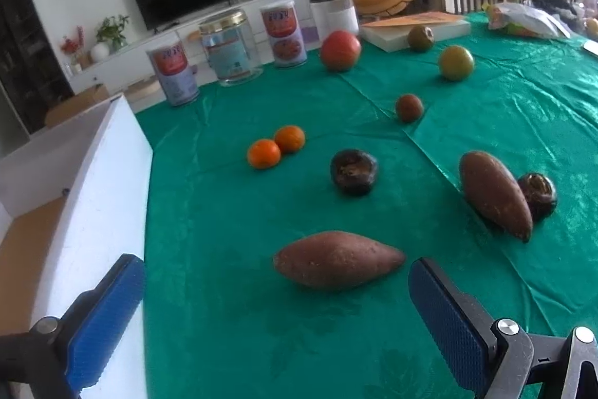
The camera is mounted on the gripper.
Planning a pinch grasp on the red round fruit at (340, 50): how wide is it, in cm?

Somewhere near 6.1 cm.

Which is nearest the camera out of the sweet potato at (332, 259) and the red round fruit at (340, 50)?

The sweet potato is closer to the camera.

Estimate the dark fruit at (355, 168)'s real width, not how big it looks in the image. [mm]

Best guess: 41 mm.

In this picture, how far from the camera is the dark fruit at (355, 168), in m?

Depth: 0.265 m.

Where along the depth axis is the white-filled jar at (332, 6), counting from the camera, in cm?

I'd say 53.1 cm.

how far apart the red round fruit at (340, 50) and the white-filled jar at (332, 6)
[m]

Straight line: 0.143 m.

